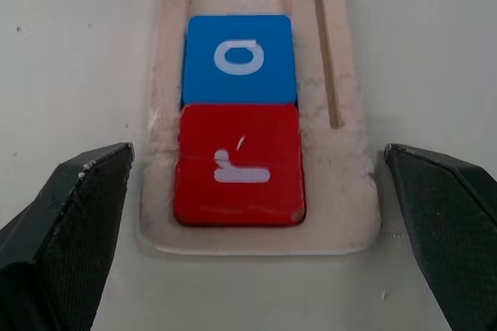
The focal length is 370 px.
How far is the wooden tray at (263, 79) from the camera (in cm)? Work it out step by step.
Physical size ≈ 6.2 cm
Edges: (151, 79), (357, 79)
Size in pixels = 357 − 151 = 206 px
Depth = focal length × physical size ÷ size in pixels = 370 × 6.2 ÷ 206 = 11.1 cm
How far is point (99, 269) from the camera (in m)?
0.079
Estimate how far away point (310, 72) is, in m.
0.111
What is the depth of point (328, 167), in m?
0.098
